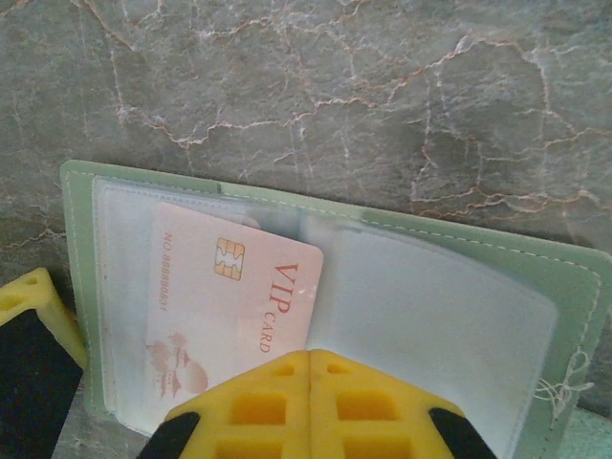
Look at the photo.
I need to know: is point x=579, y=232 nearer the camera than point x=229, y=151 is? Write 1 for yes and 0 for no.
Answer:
1
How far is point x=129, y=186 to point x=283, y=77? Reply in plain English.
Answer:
It's about 6.2 centimetres.
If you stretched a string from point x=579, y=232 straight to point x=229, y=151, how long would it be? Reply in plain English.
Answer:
Close to 9.4 centimetres.
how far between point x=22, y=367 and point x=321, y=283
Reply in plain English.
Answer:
Roughly 9.6 centimetres.
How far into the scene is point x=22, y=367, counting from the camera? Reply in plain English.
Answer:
I'd say 11.4 centimetres.
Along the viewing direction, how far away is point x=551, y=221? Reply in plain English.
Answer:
It's 8.8 centimetres away.
